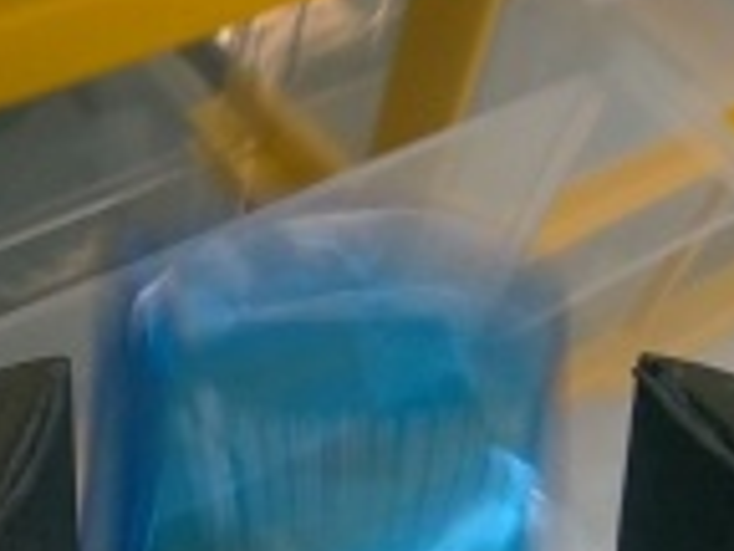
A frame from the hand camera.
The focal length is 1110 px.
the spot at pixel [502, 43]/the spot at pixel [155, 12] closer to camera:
The spot at pixel [155, 12].
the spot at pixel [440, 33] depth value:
184mm.
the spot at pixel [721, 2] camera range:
231mm.
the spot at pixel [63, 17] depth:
120mm.
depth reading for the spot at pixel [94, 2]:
121mm.
